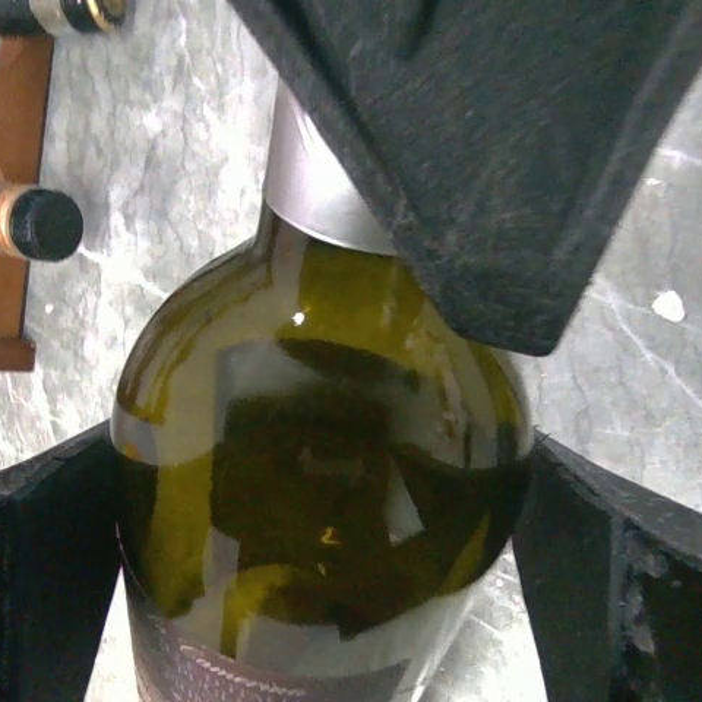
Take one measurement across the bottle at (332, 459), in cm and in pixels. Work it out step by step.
Actual size ≈ 7.0 cm
Edges: (134, 349), (499, 551)
Size in the image = sqrt((499 - 134)^2 + (551 - 349)^2) = 417 px
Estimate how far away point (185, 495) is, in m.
0.093
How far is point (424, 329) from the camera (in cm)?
9.0
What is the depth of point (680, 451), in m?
0.208
